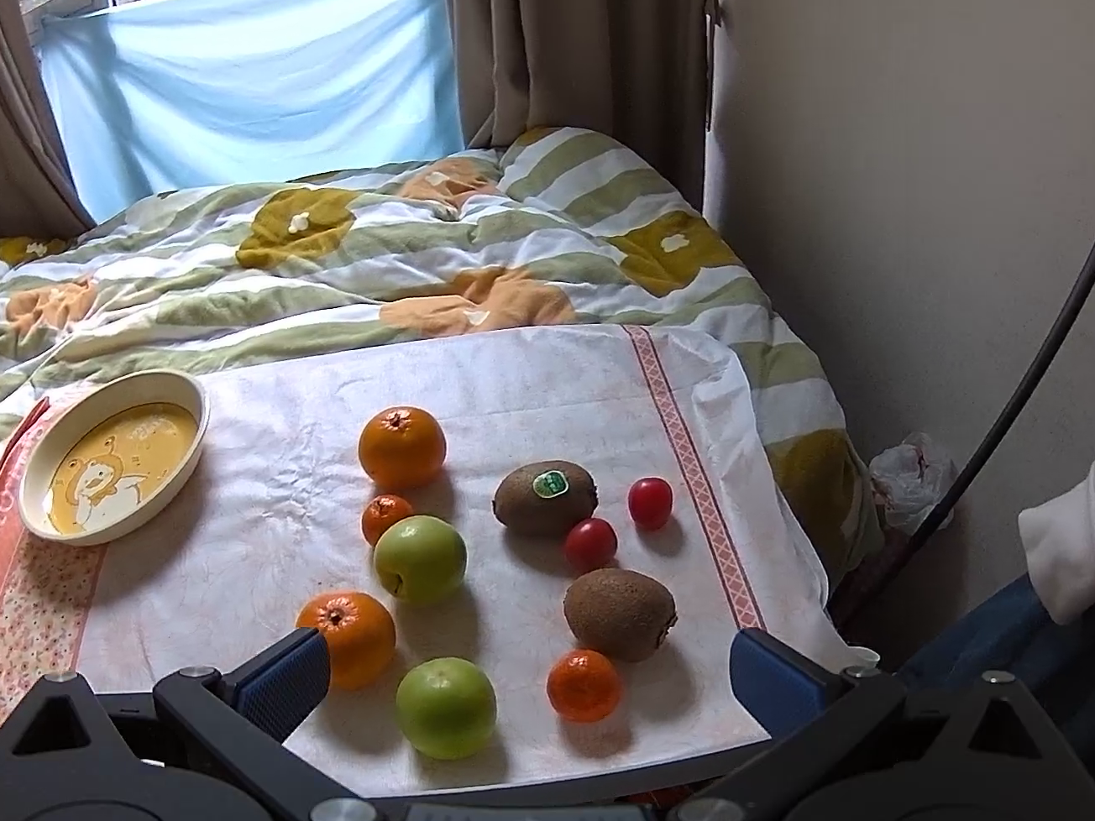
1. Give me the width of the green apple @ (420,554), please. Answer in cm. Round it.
About 5 centimetres, judging by the image.
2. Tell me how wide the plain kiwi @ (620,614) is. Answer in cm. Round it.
I'd estimate 6 centimetres.
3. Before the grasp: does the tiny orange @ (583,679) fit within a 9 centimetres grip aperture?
yes
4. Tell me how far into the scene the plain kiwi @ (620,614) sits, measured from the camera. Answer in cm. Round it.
Roughly 33 centimetres from the viewpoint.
